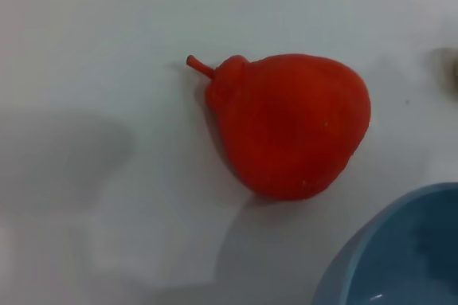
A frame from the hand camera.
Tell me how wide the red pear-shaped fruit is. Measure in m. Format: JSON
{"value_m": 0.08}
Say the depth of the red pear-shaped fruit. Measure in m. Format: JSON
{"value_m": 0.24}
